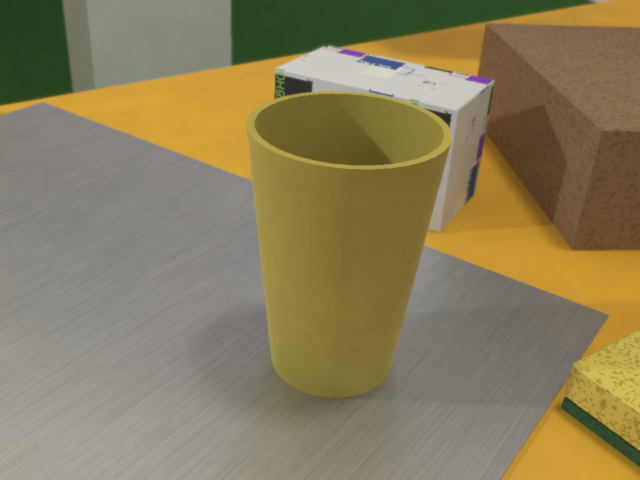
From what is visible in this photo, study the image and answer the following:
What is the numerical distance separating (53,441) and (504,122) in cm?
38.1

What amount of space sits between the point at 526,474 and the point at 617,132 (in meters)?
0.20

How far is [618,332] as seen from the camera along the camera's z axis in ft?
1.21

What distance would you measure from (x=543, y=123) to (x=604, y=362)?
0.21 metres

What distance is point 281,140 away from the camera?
308 mm

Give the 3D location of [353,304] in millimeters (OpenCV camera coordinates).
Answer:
(13, 24, 284)

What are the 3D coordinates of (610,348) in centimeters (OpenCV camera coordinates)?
(12.0, 4.5, 31.4)

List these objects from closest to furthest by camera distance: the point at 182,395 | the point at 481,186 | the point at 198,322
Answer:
1. the point at 182,395
2. the point at 198,322
3. the point at 481,186

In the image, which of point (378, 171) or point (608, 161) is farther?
point (608, 161)

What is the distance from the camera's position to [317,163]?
251mm

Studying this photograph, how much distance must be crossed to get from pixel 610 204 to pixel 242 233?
20.5cm

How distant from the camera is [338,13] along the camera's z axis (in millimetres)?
4356

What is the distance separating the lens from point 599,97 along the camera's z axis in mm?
441

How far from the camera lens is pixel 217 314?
36.0 cm

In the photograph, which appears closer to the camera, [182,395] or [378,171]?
[378,171]

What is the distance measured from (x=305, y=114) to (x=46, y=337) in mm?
152

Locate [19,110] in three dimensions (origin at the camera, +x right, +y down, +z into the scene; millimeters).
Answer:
(-226, -97, 570)

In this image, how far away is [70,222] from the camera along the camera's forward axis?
0.43 m

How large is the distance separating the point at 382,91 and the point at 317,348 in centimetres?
18.1

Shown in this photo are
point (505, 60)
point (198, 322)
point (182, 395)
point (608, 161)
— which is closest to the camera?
point (182, 395)

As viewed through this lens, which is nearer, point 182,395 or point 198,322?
point 182,395

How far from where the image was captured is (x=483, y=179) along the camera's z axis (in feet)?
1.68

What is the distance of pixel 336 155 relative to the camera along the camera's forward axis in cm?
32.3
